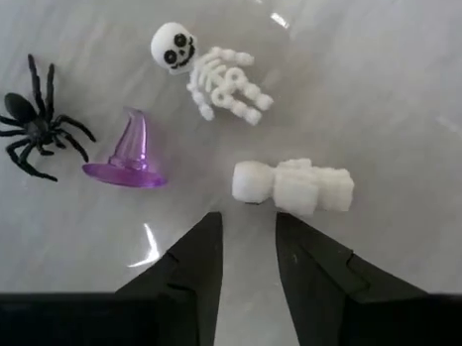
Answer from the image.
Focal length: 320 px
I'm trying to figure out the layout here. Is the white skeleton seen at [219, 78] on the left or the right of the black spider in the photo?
Right.
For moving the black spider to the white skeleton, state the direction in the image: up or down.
Up.
